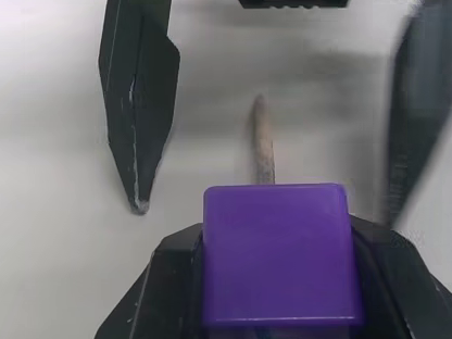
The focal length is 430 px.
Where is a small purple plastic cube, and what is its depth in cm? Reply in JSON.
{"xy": [281, 261], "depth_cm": 7.8}
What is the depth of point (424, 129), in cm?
9.2
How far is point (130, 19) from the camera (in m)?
0.109
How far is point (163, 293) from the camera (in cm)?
6.9
